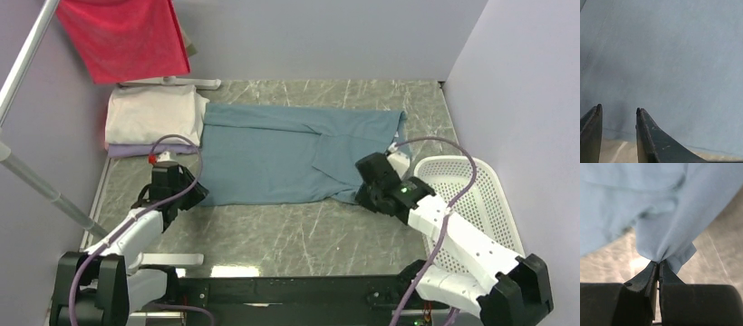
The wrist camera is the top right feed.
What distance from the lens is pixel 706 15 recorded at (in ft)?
0.683

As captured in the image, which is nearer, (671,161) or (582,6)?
(671,161)

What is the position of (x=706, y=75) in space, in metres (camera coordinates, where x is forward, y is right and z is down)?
(0.223, 0.039, -0.005)

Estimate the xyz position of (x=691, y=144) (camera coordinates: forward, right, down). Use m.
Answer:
(0.231, 0.027, 0.057)

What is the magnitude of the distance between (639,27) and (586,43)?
40mm

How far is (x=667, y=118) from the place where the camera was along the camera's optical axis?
208 millimetres

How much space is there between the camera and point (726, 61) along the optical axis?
0.765ft

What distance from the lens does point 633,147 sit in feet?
0.637

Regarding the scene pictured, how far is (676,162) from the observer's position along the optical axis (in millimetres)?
73

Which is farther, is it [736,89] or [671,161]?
[736,89]

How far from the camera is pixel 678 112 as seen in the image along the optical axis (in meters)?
0.214

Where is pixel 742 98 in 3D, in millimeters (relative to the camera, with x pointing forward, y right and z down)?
(256, 79, 17)

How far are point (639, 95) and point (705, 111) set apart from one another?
72 millimetres

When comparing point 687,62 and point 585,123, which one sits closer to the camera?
point 585,123

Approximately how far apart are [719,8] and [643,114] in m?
0.129

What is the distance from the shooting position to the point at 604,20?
0.523 feet

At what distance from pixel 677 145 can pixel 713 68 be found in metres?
0.144

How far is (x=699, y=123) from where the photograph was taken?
0.231 meters

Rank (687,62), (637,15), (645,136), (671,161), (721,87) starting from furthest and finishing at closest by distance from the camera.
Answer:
(721,87) > (687,62) > (637,15) > (645,136) > (671,161)

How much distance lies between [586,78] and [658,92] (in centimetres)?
6.0

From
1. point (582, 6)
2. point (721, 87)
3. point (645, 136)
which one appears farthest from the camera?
point (721, 87)

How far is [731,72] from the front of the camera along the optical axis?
0.787ft
